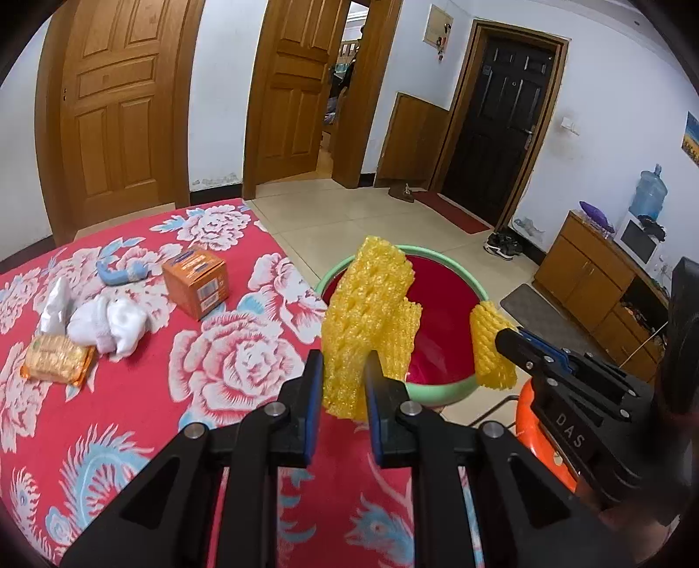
Point x=351, y=185 is further than point x=288, y=444 by how much? (Unit: cm)
Answer: 202.0 centimeters
How far is point x=156, y=147 from where the picture was taken? (Unit: cm)
Answer: 114.4 centimeters
Does point x=202, y=151 appear closer to the camera than point x=155, y=219 in this picture? Write 1 for yes and 0 for no.
Answer: 0
Straight-line distance, point x=340, y=450 to point x=288, y=444? (Unit: cm)
Answer: 11.8 centimeters
